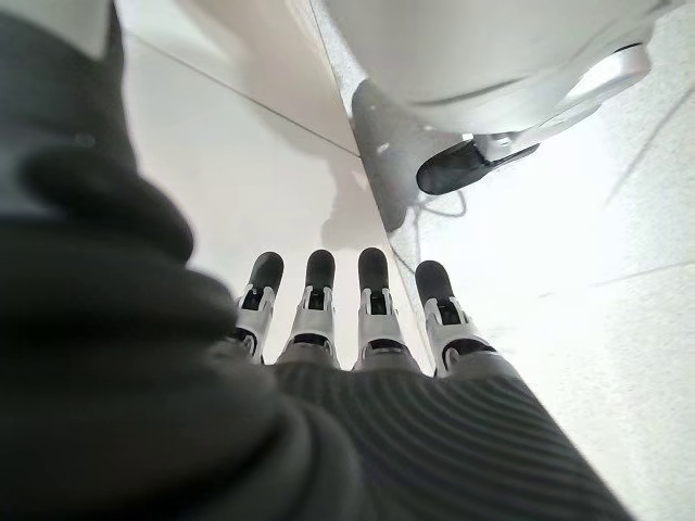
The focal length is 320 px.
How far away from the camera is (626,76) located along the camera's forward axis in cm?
19.3

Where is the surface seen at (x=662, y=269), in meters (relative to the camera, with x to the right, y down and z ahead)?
(0.466, 0.010, 0.433)

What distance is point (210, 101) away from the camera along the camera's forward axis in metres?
0.216

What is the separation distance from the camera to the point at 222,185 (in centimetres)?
20.3

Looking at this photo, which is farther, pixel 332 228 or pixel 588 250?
pixel 588 250

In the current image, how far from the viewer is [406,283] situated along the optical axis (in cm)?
58.1

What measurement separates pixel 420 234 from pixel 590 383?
336mm

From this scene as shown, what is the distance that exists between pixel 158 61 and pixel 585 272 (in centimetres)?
57.5

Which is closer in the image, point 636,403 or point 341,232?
point 341,232

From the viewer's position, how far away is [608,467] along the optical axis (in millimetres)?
490

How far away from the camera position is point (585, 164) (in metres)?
0.459

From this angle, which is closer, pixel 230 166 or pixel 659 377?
pixel 230 166

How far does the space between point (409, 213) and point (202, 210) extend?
447 millimetres

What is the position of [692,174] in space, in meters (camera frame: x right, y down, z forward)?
(0.486, -0.115, 0.409)

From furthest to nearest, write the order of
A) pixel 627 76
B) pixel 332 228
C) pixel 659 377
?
pixel 659 377 → pixel 332 228 → pixel 627 76

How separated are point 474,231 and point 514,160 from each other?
0.393ft

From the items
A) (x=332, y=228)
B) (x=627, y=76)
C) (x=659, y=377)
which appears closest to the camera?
(x=627, y=76)

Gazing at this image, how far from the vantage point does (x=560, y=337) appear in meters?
0.495

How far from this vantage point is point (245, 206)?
0.719 feet

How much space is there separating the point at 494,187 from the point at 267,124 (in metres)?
0.393

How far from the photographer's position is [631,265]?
44.9 centimetres

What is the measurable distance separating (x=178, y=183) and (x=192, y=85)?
80 millimetres

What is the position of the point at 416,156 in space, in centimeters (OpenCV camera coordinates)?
(16.3, -17.9, 54.9)
